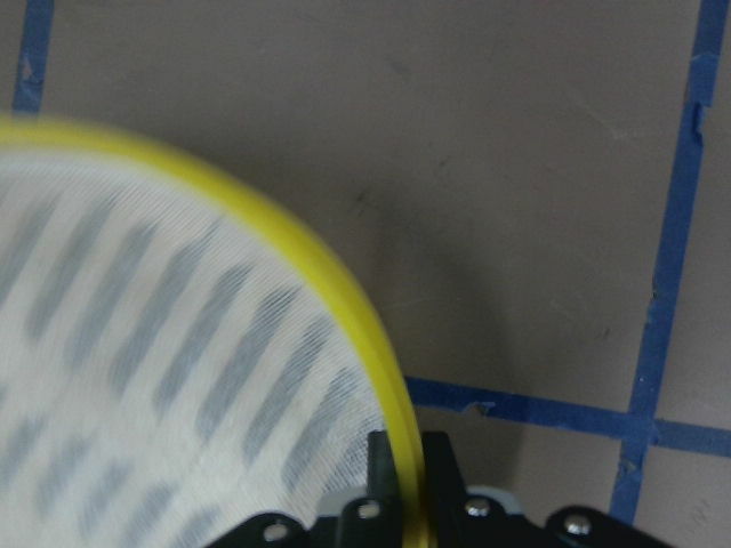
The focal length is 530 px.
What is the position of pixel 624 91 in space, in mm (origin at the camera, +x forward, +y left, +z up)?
(187, -90, 64)

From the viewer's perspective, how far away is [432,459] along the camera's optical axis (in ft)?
0.456

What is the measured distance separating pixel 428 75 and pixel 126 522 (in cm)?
18.5

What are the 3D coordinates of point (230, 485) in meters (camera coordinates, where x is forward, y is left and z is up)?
(0.172, 0.045, -0.069)

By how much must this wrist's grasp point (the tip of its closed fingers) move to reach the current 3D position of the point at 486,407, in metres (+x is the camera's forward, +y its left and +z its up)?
(0.031, -0.031, 0.010)

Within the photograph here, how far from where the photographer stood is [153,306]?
0.173 meters

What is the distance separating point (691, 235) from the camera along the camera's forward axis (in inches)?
7.43

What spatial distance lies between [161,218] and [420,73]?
0.332ft

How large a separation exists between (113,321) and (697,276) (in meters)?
0.202

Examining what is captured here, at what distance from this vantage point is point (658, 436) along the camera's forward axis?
192 mm

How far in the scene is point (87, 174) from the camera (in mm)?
165

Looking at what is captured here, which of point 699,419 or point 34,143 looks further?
point 699,419

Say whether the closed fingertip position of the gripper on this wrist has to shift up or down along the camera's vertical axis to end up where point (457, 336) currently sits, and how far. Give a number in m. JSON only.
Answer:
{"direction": "up", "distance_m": 0.035}

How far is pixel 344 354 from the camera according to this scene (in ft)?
0.526

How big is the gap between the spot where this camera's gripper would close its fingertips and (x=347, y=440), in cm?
1.9

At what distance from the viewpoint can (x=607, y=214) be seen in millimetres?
189

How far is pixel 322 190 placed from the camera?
0.621 ft

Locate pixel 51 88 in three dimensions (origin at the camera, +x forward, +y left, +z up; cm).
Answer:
(18.8, 11.3, 6.6)

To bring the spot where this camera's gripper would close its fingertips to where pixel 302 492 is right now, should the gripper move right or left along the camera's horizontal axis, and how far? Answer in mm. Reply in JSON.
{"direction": "left", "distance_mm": 32}

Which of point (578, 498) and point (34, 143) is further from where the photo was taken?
point (578, 498)

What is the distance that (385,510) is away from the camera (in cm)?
11.3

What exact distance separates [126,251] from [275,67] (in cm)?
8.2

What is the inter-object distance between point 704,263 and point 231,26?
18.8cm

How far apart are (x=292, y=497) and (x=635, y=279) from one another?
13.9cm
